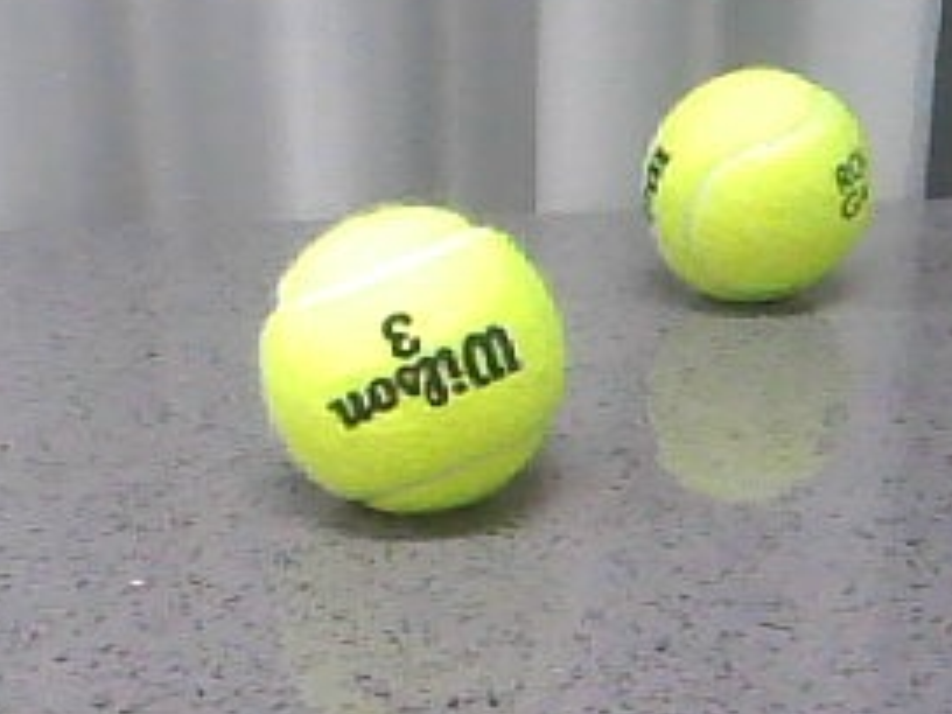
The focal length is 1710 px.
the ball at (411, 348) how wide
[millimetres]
66 mm
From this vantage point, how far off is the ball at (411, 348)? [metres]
0.353 m
